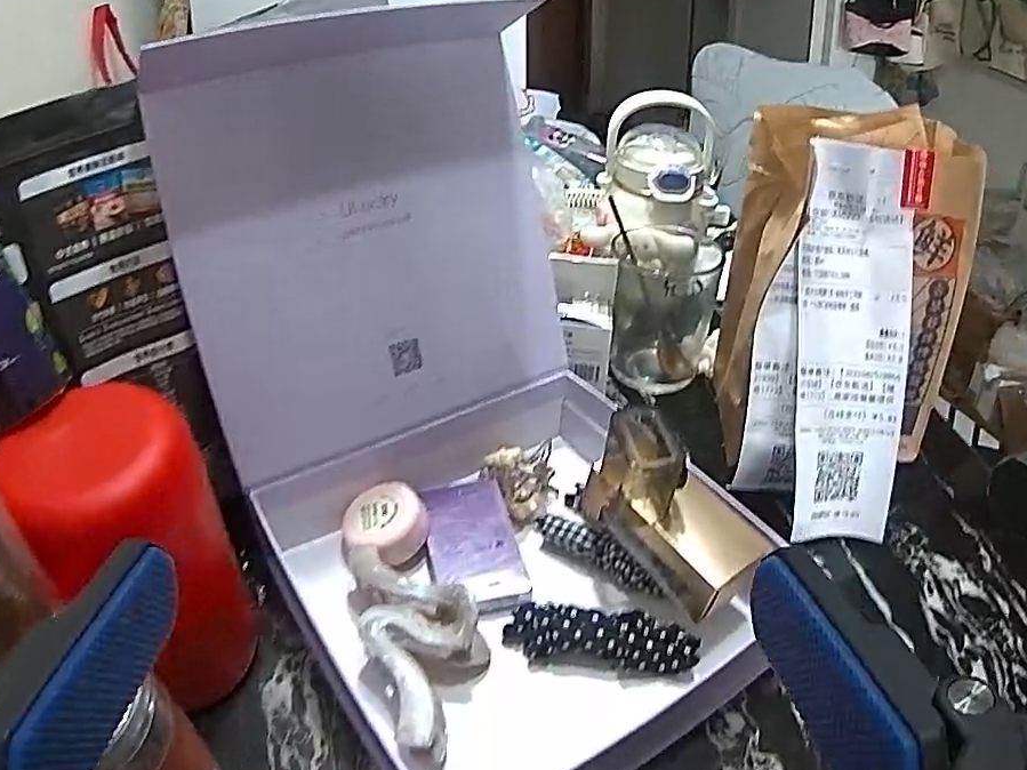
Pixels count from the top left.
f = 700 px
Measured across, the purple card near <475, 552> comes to 0.052 meters.
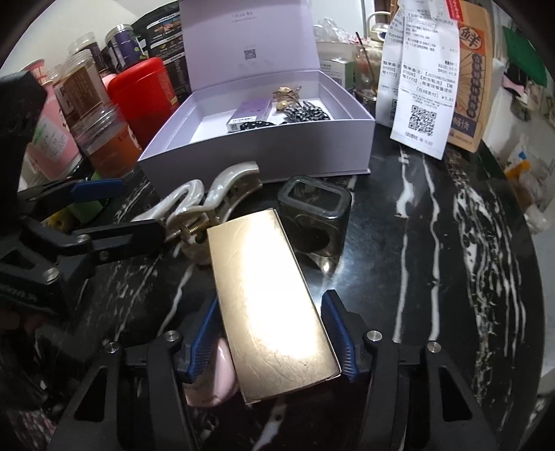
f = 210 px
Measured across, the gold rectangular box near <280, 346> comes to 0.043 meters.
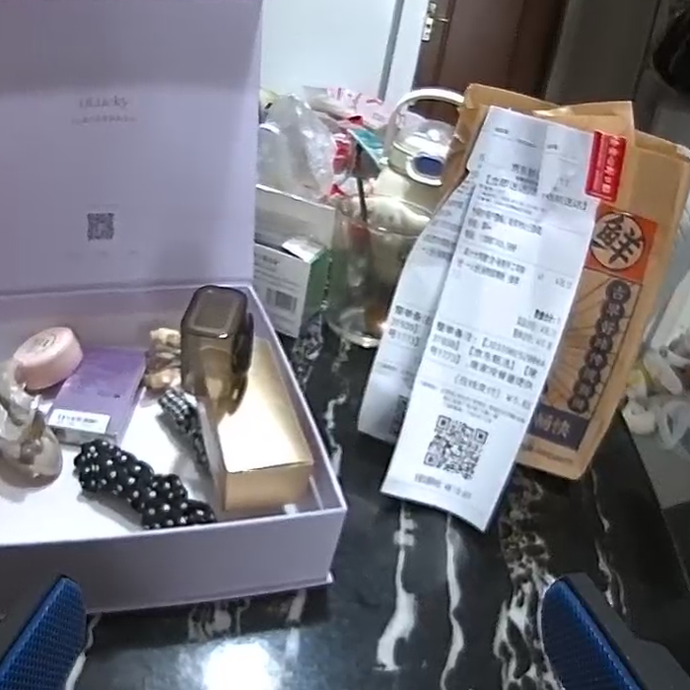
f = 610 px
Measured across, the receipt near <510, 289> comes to 0.076 meters.
